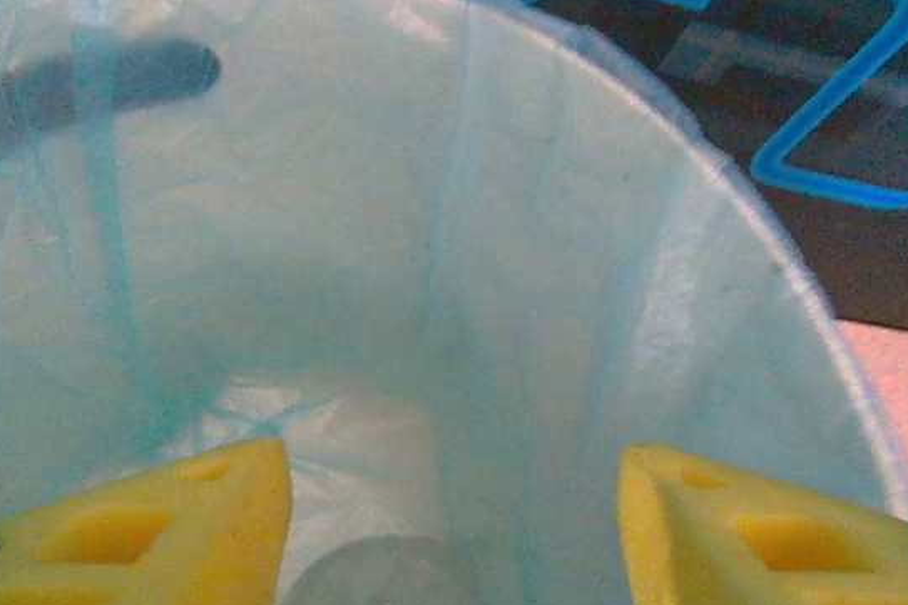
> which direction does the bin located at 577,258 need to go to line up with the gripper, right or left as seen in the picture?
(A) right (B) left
B
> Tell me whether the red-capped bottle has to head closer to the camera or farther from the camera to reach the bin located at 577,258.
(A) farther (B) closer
B
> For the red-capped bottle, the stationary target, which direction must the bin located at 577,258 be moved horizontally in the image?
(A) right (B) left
B
